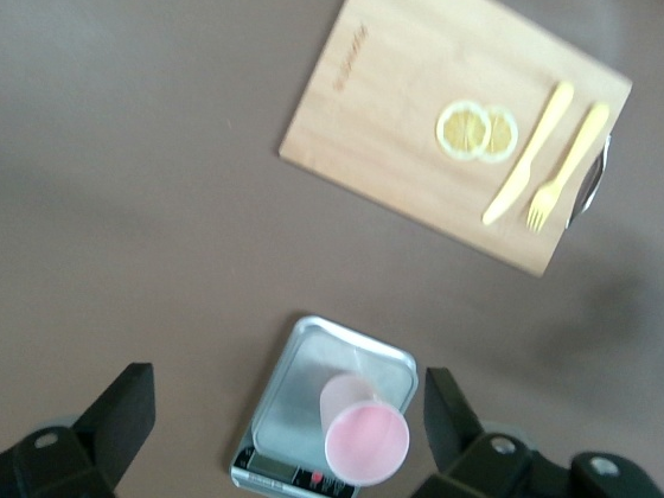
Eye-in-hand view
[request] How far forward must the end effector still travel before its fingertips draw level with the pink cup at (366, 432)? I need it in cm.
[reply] Around 21.8 cm.
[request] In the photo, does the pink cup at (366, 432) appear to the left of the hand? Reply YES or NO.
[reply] NO.
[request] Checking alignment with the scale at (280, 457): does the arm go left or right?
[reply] Left.
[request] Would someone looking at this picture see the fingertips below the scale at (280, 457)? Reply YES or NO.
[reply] NO.
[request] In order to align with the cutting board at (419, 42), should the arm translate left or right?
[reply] Right.
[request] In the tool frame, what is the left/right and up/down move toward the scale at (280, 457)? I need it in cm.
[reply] Left by 3.1 cm, then down by 21.5 cm.
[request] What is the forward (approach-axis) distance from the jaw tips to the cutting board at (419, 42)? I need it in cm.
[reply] Around 33.0 cm.
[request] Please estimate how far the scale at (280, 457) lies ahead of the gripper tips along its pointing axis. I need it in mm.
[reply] Around 298 mm.
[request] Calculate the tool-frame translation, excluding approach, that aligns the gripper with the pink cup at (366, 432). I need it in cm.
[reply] Right by 5.1 cm, then down by 14.1 cm.
